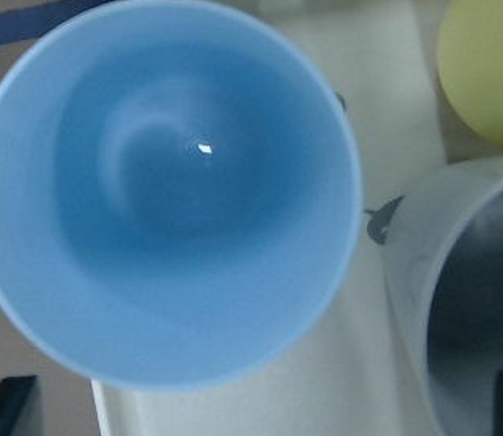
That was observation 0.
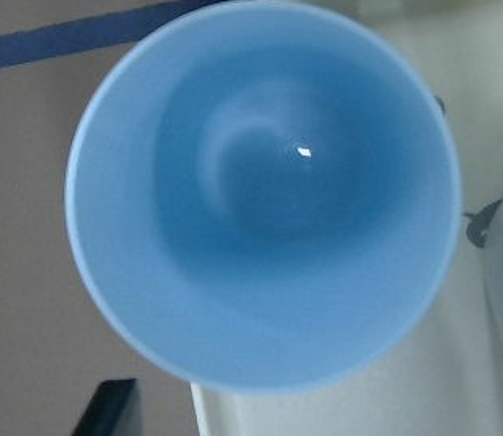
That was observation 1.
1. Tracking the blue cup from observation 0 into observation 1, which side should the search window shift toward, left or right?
right
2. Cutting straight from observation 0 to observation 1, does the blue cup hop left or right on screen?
right
